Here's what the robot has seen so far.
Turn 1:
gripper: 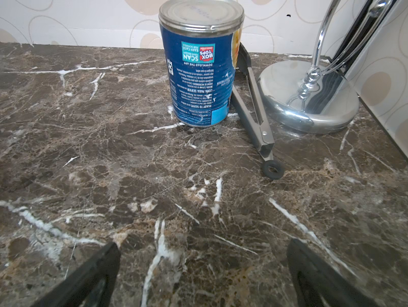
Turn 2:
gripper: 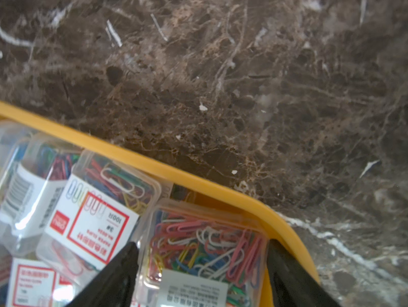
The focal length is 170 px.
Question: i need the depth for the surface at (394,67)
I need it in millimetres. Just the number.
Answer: 132

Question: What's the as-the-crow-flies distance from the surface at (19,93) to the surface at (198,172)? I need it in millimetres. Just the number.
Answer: 186

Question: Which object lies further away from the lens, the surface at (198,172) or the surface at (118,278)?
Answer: surface at (198,172)

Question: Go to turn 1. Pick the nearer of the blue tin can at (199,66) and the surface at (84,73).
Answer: blue tin can at (199,66)

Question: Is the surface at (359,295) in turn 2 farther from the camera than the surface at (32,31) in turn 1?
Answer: No.

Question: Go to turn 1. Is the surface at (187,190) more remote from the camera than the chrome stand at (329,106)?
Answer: No.

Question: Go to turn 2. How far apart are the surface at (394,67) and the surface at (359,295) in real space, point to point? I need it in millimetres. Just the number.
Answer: 165

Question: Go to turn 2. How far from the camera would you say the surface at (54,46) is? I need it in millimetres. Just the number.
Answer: 160

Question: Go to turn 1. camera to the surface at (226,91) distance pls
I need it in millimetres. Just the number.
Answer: 206

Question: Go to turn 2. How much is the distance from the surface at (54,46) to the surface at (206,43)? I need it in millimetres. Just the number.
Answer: 143

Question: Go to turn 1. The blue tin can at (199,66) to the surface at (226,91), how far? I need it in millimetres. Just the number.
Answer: 50

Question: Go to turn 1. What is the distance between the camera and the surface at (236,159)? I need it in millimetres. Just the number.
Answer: 205

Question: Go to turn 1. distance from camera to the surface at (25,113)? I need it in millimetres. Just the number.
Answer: 238

